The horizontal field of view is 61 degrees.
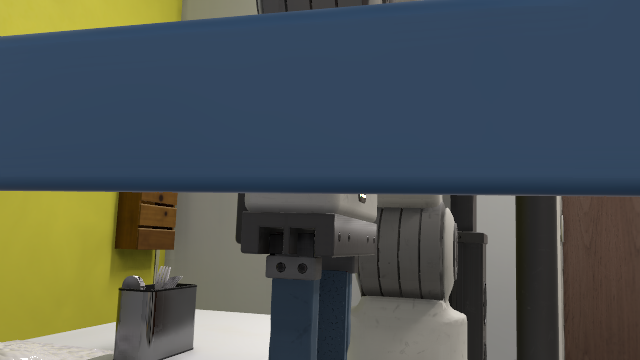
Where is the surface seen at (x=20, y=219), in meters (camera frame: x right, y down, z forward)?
(-0.955, 0.126, 1.723)

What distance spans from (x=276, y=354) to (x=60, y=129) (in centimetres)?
22.4

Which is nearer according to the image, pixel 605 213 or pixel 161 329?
pixel 161 329

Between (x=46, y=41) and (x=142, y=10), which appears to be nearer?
(x=46, y=41)

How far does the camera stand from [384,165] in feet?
0.14

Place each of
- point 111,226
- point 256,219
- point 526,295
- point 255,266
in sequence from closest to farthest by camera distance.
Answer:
1. point 256,219
2. point 526,295
3. point 111,226
4. point 255,266

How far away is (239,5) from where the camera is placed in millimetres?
2464

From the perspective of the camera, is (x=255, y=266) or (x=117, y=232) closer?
(x=117, y=232)

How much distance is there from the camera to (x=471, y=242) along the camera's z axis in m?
0.77

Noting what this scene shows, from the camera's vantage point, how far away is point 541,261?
696mm

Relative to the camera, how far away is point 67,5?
75.26 inches

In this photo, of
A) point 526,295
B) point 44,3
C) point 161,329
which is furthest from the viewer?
point 44,3

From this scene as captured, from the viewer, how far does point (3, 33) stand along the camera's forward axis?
167.1cm

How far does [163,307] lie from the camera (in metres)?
1.01

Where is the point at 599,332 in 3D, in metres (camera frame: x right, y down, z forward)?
(0.941, 0.513, 1.820)

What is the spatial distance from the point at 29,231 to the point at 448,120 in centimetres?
196.7

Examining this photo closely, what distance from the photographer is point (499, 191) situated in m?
0.04

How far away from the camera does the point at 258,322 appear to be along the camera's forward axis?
153.0cm

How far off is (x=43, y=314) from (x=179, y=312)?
999 millimetres

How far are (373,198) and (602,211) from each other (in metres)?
1.79

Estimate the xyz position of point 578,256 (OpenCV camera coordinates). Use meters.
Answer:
(0.894, 0.265, 1.870)

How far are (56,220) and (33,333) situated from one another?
1.230 ft

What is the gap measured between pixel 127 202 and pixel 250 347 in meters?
1.18
